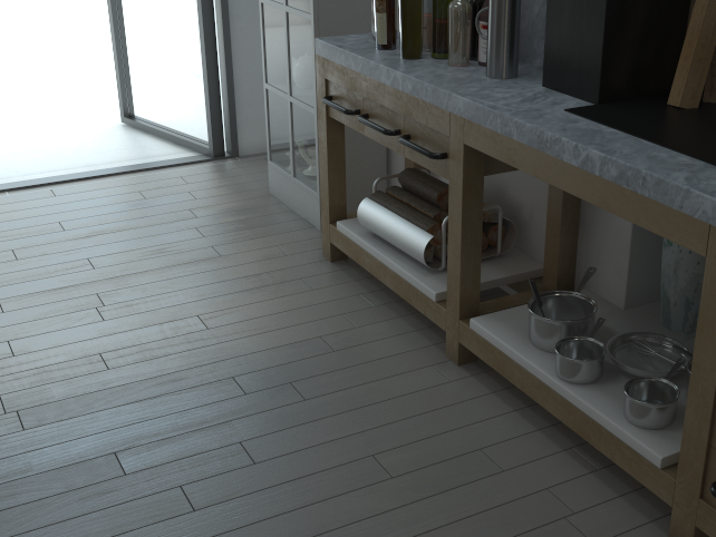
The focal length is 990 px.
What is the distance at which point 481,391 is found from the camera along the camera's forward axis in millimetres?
3319

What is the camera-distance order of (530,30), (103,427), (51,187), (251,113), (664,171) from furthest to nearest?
(251,113) → (51,187) → (530,30) → (103,427) → (664,171)

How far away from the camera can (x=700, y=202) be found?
2252 mm

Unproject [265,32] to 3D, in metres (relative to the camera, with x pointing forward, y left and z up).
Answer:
(20.40, 1.87, 4.82)

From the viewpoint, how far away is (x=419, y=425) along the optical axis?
10.3 feet

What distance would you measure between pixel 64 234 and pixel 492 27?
95.0 inches

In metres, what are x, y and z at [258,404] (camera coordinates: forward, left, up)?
(3.28, 0.33, -0.45)

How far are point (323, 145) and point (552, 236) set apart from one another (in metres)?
1.13

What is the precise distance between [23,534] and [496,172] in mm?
1841

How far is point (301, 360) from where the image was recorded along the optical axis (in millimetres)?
3547

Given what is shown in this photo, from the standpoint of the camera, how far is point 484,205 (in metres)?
3.81

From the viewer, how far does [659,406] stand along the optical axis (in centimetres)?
264

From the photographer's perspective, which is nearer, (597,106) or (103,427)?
(597,106)

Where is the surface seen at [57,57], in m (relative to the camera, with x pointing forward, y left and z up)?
(8.48, 2.52, 1.77)

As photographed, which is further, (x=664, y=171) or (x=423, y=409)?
(x=423, y=409)

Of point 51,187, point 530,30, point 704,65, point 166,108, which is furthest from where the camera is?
point 166,108

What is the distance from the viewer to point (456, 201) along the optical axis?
128 inches

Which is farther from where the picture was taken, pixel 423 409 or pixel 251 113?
pixel 251 113

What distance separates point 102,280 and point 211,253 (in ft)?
1.64

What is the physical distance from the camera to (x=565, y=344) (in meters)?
3.01

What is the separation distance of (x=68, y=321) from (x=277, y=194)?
5.10 ft

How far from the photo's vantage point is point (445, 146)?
328 centimetres

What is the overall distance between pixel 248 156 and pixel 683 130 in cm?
349
